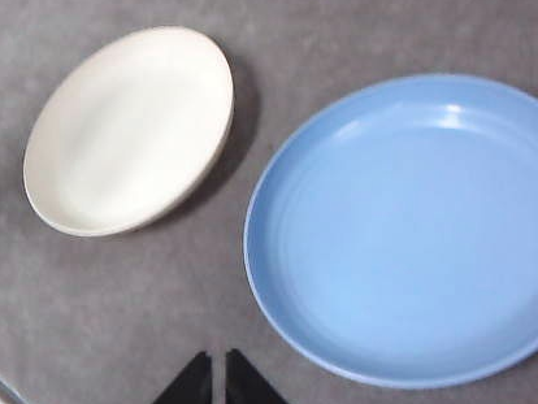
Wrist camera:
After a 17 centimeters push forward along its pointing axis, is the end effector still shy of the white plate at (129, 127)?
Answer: yes
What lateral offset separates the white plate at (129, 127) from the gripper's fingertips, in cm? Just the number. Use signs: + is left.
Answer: 7.5
